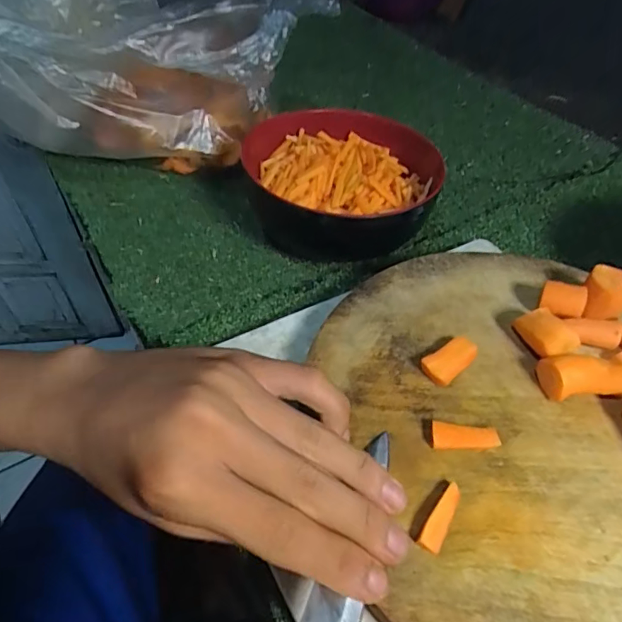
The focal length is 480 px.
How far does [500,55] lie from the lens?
1.803ft

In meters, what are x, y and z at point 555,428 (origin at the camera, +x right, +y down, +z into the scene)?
(0.117, 0.056, 0.227)

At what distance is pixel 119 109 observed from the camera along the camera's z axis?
13.87 inches

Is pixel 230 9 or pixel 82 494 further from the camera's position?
pixel 82 494

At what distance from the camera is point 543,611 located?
0.176 metres

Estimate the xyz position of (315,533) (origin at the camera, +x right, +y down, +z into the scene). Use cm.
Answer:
(0.1, 7.7, 16.4)

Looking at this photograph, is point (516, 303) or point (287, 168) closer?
point (516, 303)

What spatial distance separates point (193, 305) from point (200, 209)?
0.356ft

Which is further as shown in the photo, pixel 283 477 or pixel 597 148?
pixel 597 148

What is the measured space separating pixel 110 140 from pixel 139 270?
0.124m

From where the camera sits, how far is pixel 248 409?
175mm

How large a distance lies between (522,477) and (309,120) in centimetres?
29.5

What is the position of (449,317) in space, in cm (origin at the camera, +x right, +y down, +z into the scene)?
(7.9, 0.4, 27.3)

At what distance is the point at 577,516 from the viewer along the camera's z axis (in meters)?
0.200

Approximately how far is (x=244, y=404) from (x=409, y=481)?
8.5 centimetres

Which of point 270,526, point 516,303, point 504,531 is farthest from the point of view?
point 516,303

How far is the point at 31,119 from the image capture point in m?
0.362

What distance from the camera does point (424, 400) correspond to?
0.771 feet

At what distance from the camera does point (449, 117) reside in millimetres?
508

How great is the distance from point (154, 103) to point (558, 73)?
20.02 inches

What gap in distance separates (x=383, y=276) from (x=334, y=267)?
2.43 inches

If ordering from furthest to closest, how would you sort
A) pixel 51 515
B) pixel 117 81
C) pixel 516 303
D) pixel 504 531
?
1. pixel 51 515
2. pixel 117 81
3. pixel 516 303
4. pixel 504 531

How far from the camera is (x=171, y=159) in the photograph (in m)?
0.398
